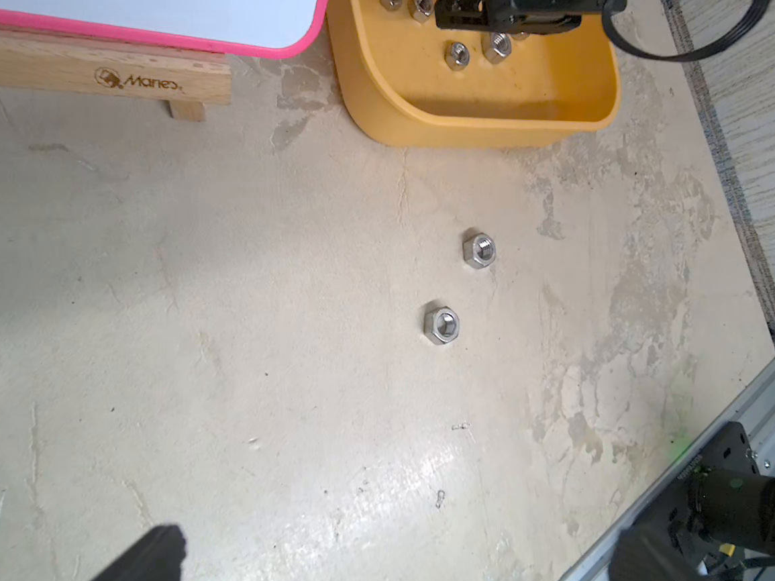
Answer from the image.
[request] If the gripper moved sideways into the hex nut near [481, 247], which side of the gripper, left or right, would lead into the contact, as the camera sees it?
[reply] right
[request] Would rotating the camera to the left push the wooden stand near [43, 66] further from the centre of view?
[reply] no
